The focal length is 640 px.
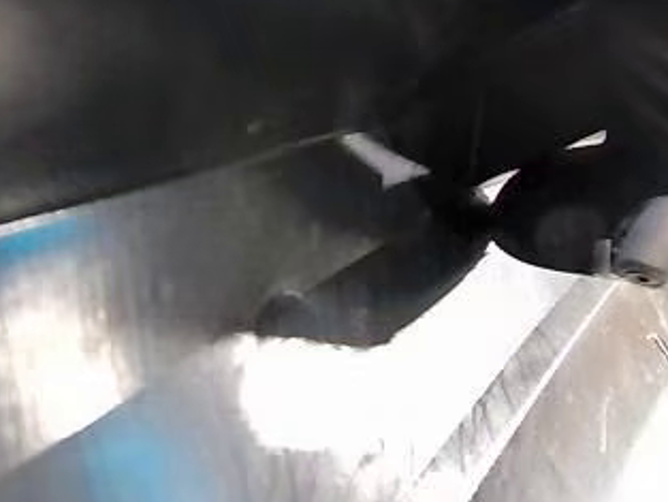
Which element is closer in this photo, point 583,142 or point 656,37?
point 656,37

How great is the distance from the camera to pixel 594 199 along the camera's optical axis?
0.326ft

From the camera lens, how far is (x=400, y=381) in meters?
0.106

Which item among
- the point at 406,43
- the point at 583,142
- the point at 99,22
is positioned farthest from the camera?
the point at 583,142

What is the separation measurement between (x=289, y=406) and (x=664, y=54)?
6.1cm

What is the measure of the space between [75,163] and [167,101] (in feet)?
0.040

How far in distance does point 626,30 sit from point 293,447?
0.064m

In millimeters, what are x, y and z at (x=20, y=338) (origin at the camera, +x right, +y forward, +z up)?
(-34, 68, -10)

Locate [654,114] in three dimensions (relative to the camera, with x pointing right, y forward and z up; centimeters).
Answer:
(3.4, 7.2, 1.5)

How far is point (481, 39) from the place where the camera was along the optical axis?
3.48 inches

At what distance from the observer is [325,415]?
95 mm

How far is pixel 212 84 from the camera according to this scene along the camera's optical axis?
74 millimetres

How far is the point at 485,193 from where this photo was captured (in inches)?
4.86

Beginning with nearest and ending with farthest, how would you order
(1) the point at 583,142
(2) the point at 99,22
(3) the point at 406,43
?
1. (2) the point at 99,22
2. (3) the point at 406,43
3. (1) the point at 583,142

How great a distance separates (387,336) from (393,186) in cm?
2.6

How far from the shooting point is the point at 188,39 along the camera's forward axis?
0.066 m

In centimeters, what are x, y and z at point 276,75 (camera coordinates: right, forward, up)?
(-0.7, 7.9, 2.1)

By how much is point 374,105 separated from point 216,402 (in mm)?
49

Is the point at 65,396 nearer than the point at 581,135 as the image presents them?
Yes

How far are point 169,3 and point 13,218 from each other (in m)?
0.029

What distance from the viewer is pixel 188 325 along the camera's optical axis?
0.082 m

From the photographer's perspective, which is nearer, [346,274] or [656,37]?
[656,37]

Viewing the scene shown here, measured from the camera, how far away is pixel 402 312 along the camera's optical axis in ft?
0.356
